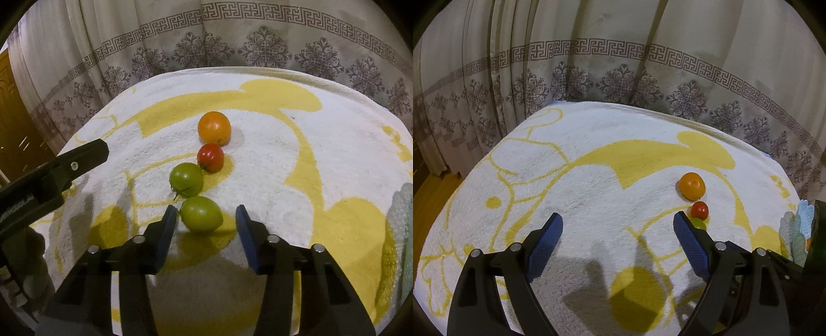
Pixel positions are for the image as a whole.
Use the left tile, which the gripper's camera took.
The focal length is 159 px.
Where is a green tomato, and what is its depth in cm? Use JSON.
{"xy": [186, 180], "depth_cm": 13.2}
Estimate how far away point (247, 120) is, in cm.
19.2
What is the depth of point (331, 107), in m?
0.190
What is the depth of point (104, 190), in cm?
16.0
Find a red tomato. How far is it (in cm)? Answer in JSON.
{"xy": [210, 158], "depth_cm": 14.4}
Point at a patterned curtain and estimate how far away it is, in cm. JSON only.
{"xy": [232, 39], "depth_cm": 29.1}
